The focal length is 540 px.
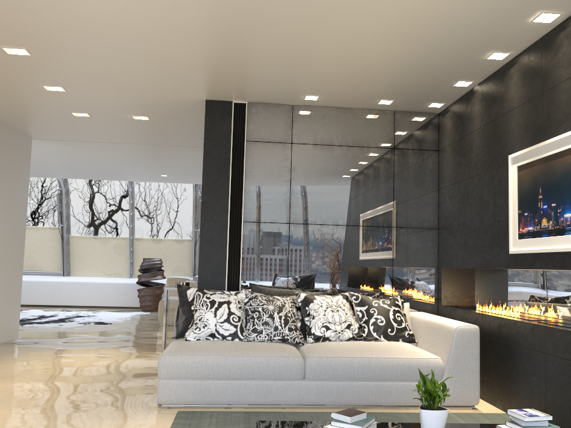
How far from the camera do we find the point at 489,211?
4758 millimetres

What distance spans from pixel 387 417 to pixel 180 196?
995 cm

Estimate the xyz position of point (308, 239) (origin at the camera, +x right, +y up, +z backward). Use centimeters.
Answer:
(25, -27, -579)

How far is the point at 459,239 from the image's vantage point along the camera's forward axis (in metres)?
5.36

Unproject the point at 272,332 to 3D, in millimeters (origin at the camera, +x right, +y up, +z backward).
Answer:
(-116, -1054, -4770)

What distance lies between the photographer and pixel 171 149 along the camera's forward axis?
8.43m

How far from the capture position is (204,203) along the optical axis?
5723 mm

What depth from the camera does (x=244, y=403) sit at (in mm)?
4220

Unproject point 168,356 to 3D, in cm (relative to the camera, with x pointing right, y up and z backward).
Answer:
(-92, -112, -421)

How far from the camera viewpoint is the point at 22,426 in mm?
3627

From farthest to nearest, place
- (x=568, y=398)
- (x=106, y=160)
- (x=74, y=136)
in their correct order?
(x=106, y=160)
(x=74, y=136)
(x=568, y=398)

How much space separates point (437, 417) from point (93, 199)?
37.9 ft

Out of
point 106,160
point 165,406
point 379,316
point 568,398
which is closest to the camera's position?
point 568,398

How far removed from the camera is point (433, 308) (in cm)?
585

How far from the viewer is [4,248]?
7163mm

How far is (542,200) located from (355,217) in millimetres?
2242

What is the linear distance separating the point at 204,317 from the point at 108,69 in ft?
8.06

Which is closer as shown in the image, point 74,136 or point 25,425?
point 25,425

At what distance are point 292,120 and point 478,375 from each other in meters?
3.18

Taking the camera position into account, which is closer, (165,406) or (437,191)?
(165,406)

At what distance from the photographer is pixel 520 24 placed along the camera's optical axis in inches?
152

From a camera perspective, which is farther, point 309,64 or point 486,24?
point 309,64

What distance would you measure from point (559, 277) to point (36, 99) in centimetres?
555
